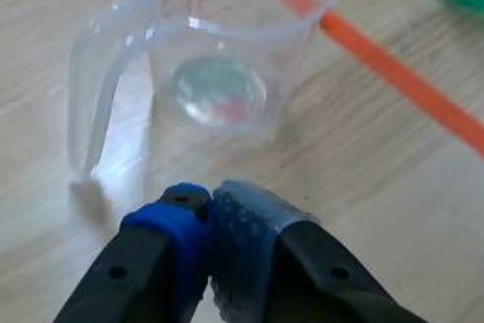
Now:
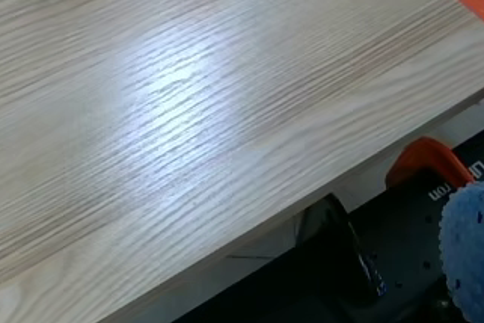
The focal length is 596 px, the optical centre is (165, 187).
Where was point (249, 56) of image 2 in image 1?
hidden
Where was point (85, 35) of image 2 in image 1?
hidden
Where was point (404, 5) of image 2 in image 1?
out of view
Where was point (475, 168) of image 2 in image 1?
out of view
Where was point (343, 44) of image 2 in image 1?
[462, 289]
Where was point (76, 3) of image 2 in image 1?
hidden
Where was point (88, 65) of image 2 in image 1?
out of view
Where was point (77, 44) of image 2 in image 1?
hidden
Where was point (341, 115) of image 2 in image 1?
out of view
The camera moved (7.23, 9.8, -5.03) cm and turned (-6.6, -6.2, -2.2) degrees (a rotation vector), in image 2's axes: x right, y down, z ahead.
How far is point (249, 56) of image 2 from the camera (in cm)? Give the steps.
Match in image 1: hidden, so can't triangulate
Depth by eye ~ 31.1 cm
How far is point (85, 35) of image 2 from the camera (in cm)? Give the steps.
Match in image 1: hidden, so can't triangulate
Depth by eye ~ 32.1 cm
